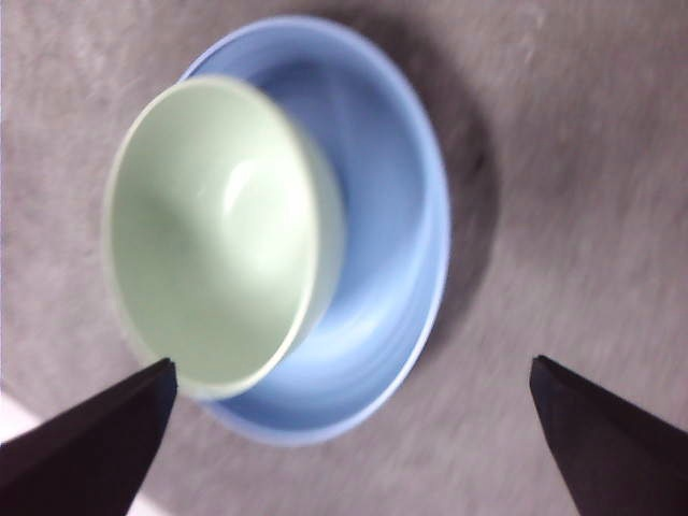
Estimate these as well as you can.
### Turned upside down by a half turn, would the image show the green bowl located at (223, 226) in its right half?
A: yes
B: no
A

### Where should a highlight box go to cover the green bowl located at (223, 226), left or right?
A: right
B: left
B

